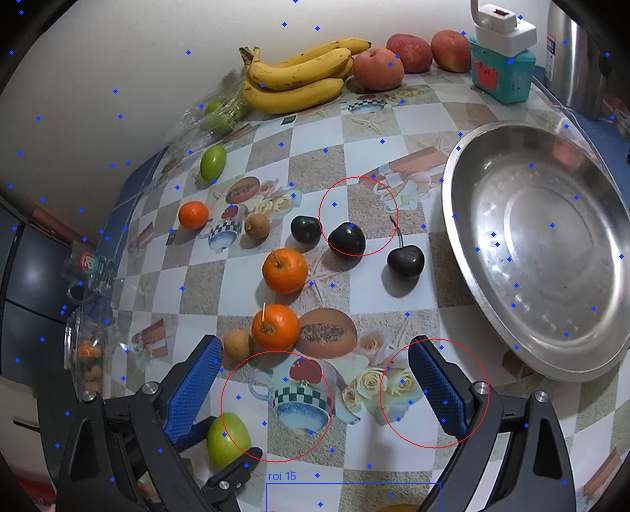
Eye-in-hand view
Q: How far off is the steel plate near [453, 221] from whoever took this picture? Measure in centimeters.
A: 14.1 centimeters
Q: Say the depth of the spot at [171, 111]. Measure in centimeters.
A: 41.5 centimeters
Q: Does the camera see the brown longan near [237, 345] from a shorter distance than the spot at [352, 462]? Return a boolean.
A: false
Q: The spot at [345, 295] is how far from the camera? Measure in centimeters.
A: 18.8 centimeters
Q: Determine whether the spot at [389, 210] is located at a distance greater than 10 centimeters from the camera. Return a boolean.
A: true
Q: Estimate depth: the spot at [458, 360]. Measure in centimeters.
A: 13.8 centimeters
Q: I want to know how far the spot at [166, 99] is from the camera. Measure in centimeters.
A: 38.2 centimeters
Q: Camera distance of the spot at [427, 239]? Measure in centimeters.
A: 17.7 centimeters
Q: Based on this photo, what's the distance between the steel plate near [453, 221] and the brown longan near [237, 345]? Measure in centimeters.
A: 18.8 centimeters
